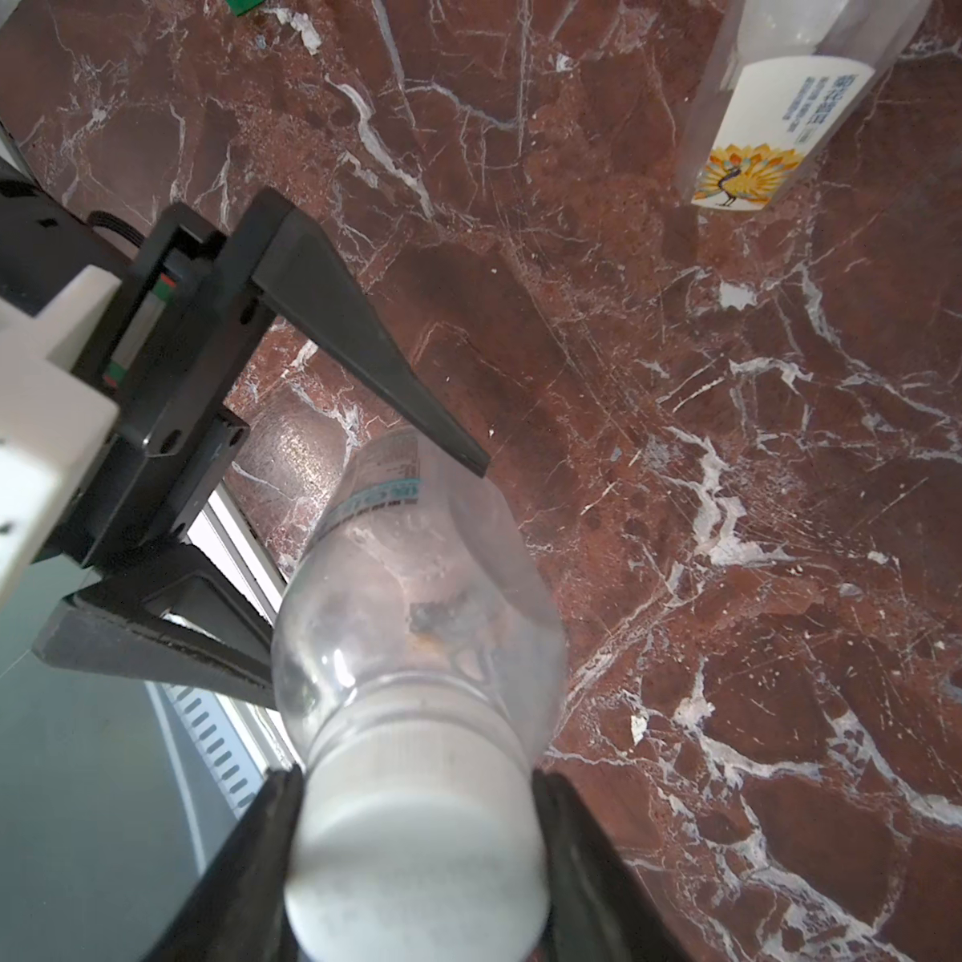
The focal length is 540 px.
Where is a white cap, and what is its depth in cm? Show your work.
Position in the image: (417, 876)
Edge pixels: (298, 824), (537, 824)
Size in pixels = 537 - 298 = 239 px
Actual size: about 3.4 cm
Depth = focal length * actual size / size in pixels = 540 * 3.4 / 239 = 7.7 cm
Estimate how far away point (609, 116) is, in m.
0.332
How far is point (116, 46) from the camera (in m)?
0.433
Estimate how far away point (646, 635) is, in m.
0.333
